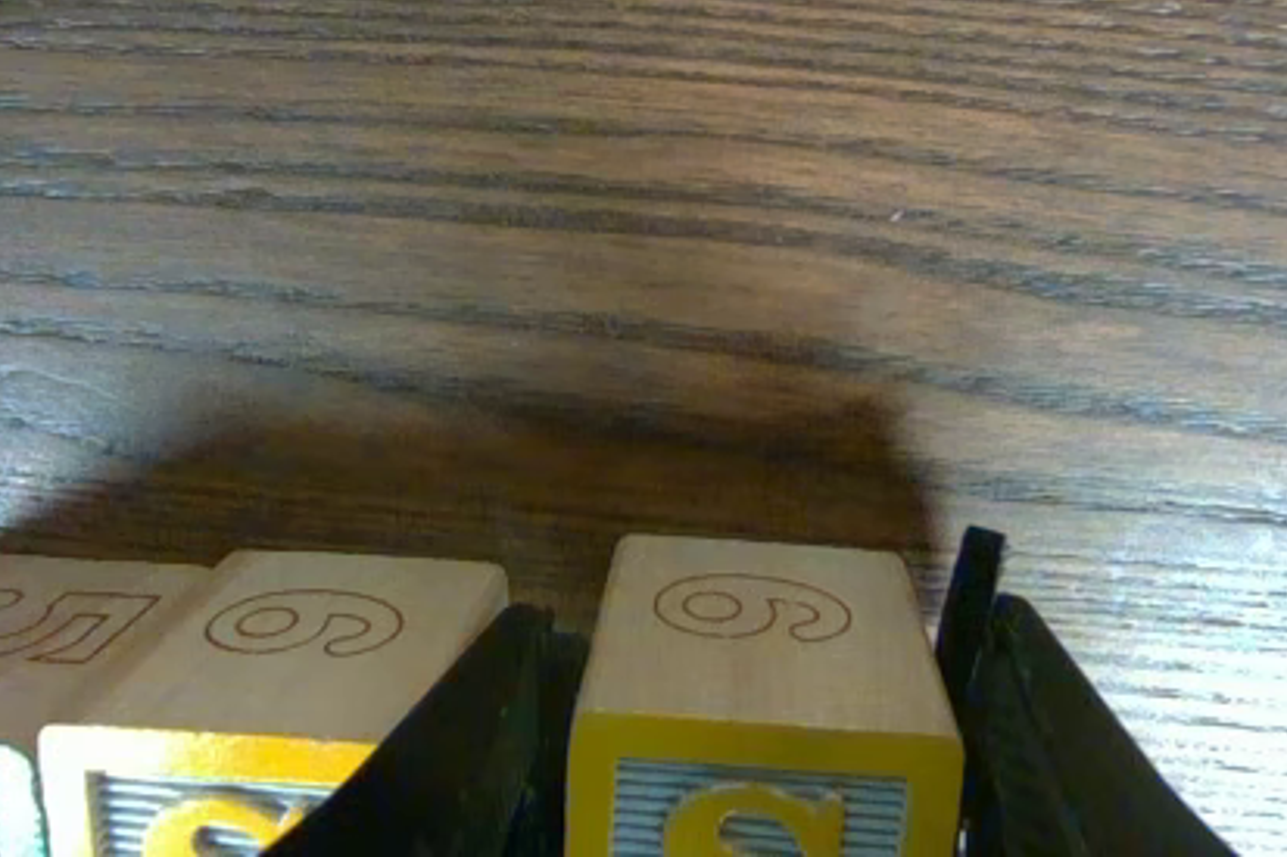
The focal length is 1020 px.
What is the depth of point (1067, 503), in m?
0.103
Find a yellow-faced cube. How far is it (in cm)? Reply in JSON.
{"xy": [765, 743], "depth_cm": 7.3}
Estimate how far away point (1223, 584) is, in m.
0.104
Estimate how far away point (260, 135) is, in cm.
9.8
